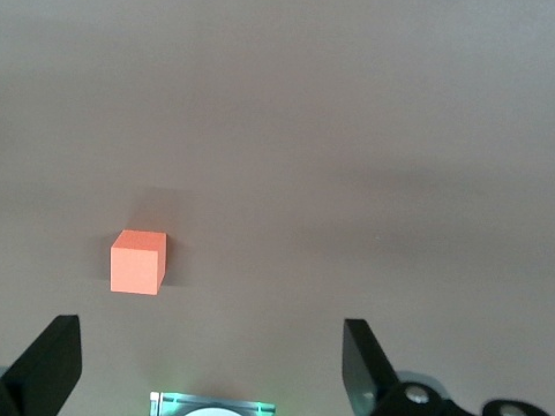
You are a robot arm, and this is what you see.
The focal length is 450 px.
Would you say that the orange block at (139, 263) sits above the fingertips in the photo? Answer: yes
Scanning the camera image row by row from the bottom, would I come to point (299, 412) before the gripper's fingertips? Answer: yes
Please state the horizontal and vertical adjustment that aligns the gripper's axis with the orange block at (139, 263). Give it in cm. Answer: left: 12.2, down: 11.5
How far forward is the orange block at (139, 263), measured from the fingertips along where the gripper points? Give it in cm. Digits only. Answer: 40.0
